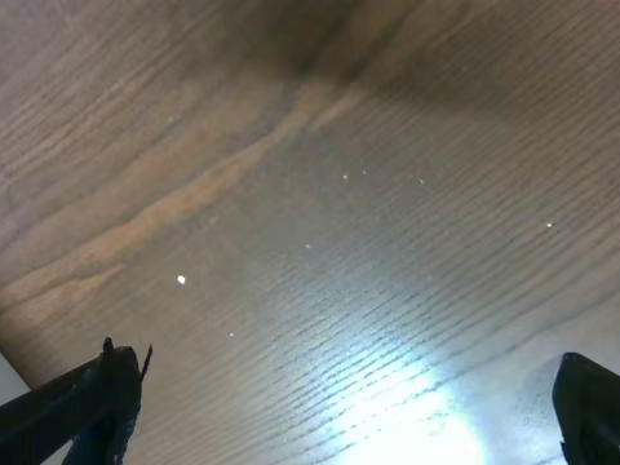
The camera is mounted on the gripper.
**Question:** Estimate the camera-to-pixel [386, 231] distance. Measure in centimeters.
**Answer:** About 23.3 centimeters

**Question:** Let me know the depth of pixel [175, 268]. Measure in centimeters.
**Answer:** About 25.8 centimeters

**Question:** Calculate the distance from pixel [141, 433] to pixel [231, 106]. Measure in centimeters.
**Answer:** About 21.2 centimeters

